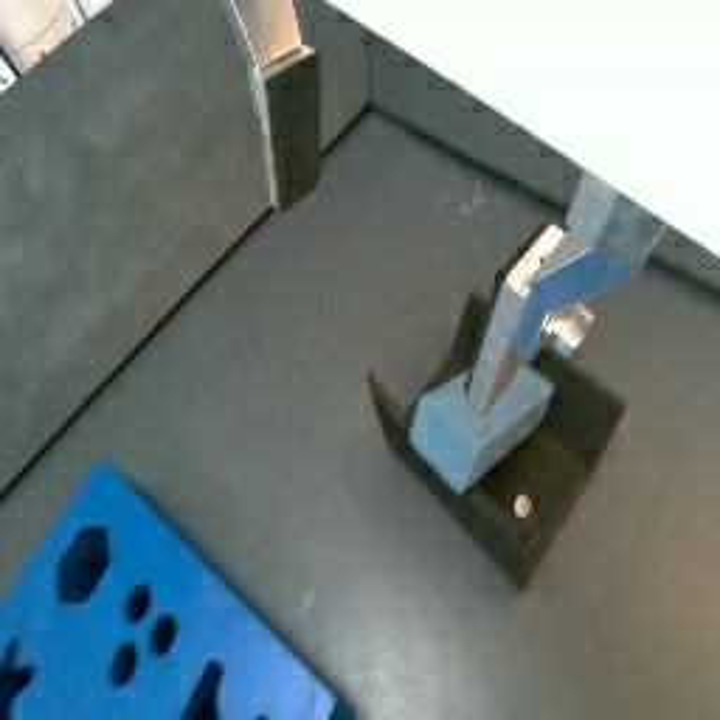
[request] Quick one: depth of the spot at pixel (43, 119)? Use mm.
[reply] Roughly 409 millimetres.
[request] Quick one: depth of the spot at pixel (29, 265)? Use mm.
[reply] Roughly 408 millimetres.
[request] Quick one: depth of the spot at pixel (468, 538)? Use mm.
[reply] Roughly 297 millimetres.
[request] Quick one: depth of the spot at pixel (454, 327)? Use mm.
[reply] Roughly 371 millimetres.
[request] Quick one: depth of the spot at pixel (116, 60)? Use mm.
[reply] Roughly 426 millimetres.
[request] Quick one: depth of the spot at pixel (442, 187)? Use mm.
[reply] Roughly 444 millimetres.
